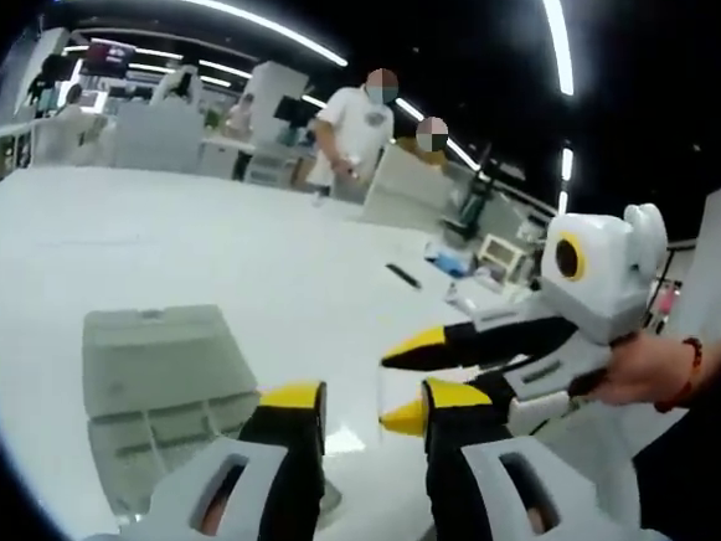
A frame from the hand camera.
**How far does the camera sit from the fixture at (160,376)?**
Around 16.7 centimeters.

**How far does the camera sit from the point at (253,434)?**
Around 6.4 centimeters.

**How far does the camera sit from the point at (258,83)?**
Around 353.1 centimeters.

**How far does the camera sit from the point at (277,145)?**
Around 277.6 centimeters.

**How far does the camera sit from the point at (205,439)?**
Around 16.5 centimeters.

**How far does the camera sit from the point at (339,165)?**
Around 132.3 centimeters.

